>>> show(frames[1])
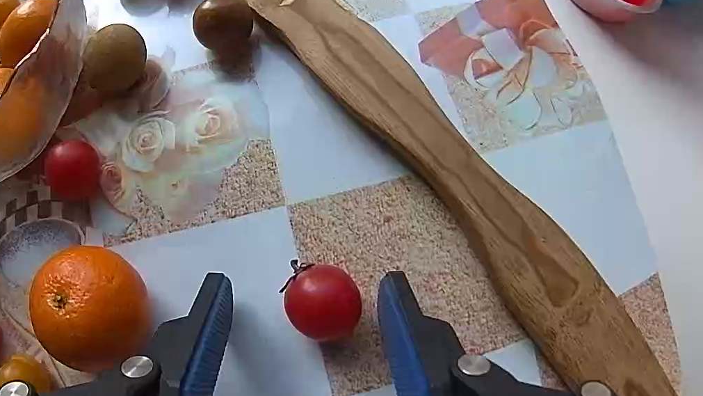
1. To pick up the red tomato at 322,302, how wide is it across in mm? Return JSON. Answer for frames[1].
{"value_mm": 22}
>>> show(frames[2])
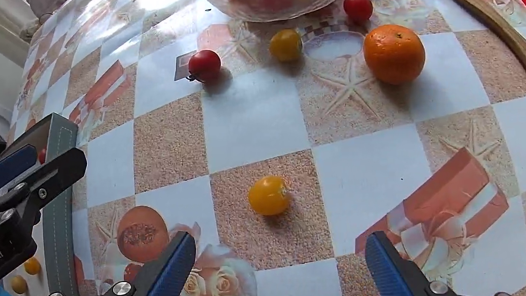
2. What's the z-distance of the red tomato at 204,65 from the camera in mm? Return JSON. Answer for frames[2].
{"value_mm": 162}
